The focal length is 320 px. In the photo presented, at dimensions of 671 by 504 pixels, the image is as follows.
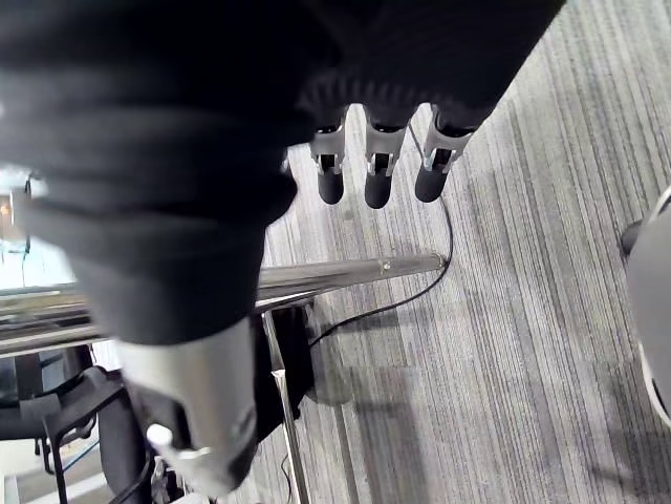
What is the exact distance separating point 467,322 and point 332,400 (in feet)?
1.365

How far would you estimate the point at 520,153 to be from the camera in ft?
1.724

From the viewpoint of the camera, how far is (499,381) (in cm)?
56.3

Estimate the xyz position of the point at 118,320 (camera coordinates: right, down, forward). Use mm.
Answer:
(-41, 11, 62)

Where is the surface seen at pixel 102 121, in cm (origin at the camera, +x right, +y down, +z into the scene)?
(-3.1, -1.9, 4.3)

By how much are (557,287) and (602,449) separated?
0.253 meters

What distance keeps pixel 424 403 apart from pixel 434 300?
0.218m

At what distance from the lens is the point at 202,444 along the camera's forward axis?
3.10 inches

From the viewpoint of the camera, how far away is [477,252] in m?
0.577

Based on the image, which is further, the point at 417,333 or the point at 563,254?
the point at 417,333

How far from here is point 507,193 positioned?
540 mm

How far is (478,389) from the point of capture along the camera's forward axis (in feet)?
1.925

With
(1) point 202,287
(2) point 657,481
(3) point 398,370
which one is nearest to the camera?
(1) point 202,287

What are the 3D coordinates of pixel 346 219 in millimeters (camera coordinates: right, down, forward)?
(47, -107, 768)

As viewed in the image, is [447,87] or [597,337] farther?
[597,337]

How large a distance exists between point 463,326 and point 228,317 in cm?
61.0

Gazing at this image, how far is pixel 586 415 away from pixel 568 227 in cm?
29.2

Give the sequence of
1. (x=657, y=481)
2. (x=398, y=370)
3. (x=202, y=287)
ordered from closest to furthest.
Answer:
1. (x=202, y=287)
2. (x=657, y=481)
3. (x=398, y=370)

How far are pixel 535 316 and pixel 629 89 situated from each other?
13.90 inches

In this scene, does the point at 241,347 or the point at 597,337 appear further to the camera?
the point at 597,337

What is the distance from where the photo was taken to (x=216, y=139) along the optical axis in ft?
0.157

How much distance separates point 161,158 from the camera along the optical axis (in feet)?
0.152

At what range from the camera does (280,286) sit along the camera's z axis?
1.125 feet
